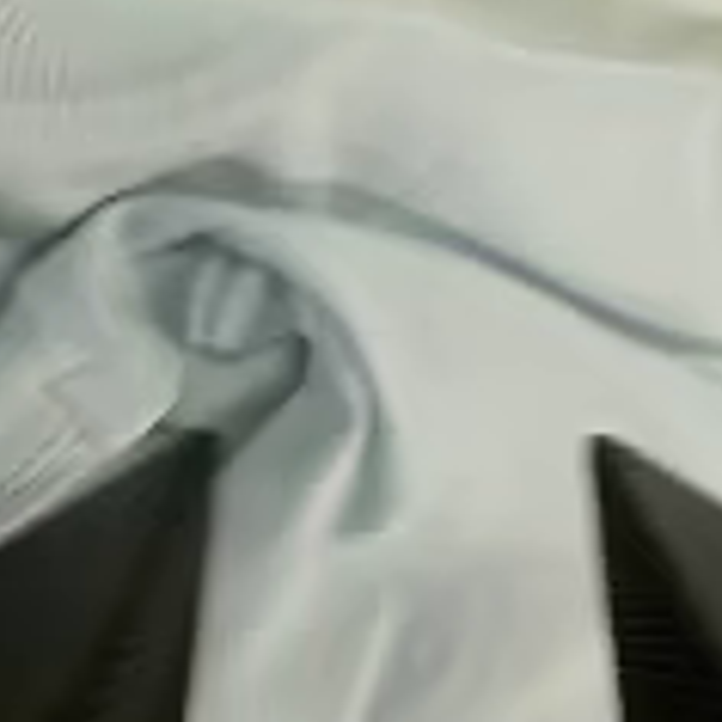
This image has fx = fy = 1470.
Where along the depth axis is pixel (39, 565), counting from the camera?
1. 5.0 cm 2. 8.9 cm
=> 2
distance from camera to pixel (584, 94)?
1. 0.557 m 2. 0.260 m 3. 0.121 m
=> 2
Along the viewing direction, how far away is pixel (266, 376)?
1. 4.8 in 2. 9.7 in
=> 2
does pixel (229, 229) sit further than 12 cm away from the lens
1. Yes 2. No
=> 1
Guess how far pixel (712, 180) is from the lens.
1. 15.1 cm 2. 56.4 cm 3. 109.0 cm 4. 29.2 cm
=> 4
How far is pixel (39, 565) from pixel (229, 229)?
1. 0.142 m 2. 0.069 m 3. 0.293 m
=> 1
